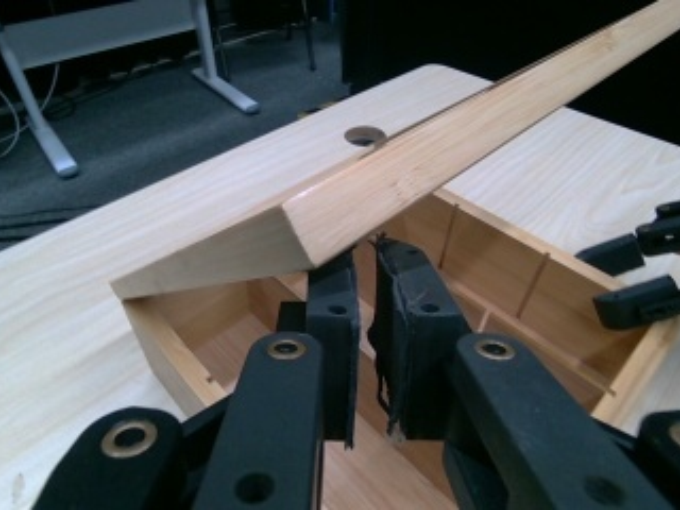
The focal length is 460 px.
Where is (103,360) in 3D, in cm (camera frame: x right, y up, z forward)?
(-16.9, -7.5, 32.1)

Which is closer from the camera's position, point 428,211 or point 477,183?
point 428,211

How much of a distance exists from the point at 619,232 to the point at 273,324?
33.7 centimetres

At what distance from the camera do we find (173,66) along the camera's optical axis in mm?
2325

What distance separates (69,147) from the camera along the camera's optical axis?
1724 mm

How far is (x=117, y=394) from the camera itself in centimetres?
30.2

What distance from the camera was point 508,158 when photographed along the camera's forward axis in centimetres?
53.2

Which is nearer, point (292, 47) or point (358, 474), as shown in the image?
point (358, 474)

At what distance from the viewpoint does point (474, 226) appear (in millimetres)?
331

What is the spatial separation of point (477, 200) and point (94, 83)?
7.405 feet

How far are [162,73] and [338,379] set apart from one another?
253.2cm

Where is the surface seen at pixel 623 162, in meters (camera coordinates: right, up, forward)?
(0.320, 0.105, 0.530)

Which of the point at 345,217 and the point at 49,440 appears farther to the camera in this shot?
the point at 49,440

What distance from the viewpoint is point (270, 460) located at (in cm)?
5.1

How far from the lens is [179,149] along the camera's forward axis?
5.659 feet

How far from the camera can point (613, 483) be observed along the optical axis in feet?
0.160

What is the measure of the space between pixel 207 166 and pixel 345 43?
59.31 inches

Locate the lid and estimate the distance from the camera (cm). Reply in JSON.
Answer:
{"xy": [466, 137], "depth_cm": 10.7}
